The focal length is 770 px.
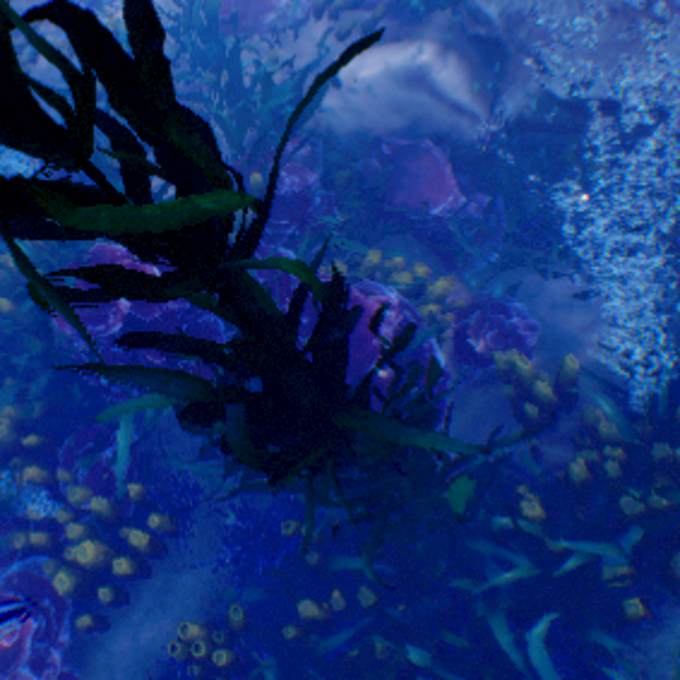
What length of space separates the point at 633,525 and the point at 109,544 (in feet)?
12.7

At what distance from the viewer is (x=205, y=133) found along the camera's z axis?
224 centimetres

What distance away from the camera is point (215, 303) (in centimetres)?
259

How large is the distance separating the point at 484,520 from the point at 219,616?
225 cm

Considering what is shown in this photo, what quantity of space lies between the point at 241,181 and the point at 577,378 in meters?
5.53

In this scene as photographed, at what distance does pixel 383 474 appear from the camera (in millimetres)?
4307

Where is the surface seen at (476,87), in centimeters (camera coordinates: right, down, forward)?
(127, -247, 765)

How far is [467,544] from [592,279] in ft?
9.38

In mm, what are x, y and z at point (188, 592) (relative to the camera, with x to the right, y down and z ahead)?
(-1297, 2076, 6515)

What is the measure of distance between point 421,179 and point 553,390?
2.22 m

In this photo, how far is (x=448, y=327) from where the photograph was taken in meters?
7.38

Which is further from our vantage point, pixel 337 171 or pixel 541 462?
pixel 337 171

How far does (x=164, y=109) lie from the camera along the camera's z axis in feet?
5.99

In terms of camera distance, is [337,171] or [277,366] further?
[337,171]

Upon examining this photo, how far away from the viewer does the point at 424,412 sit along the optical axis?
4.11 m

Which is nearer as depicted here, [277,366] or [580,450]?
[277,366]

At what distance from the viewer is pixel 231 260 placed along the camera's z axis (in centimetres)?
240

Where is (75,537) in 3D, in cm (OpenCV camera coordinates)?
(-217, 160, 616)

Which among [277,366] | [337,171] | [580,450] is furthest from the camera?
[337,171]

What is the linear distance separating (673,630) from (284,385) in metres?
3.93

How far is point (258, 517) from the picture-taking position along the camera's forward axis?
6.38 metres

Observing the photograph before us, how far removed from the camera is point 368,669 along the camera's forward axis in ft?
19.2

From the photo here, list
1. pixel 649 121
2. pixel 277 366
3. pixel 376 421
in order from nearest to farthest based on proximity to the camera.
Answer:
pixel 277 366
pixel 376 421
pixel 649 121
